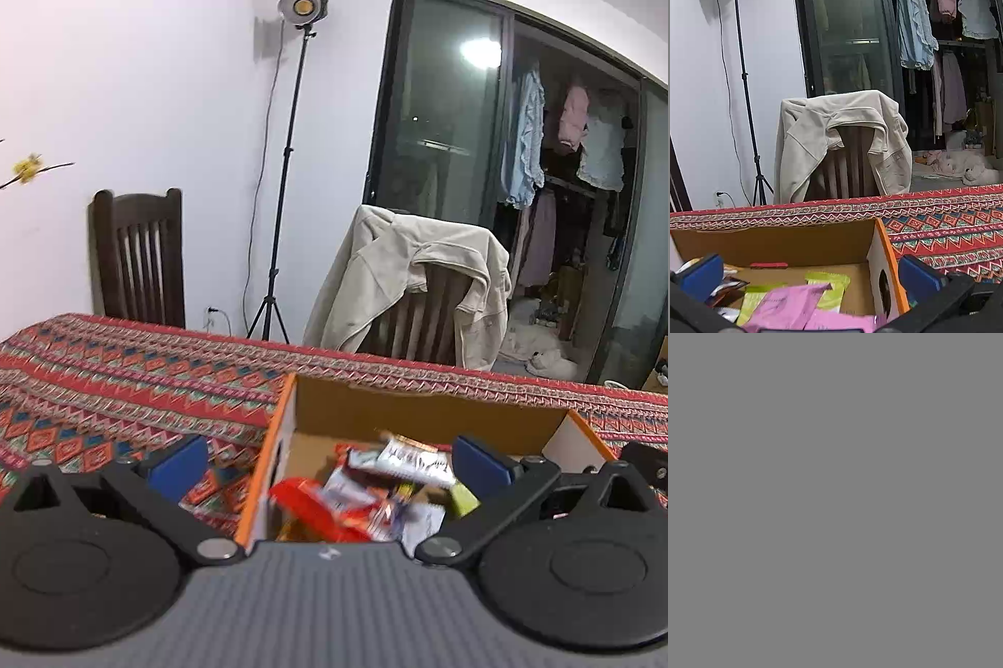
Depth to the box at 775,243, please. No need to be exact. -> 36 cm
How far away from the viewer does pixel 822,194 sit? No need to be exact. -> 118 cm
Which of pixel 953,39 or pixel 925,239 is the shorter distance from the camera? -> pixel 925,239
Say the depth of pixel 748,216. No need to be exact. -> 55 cm
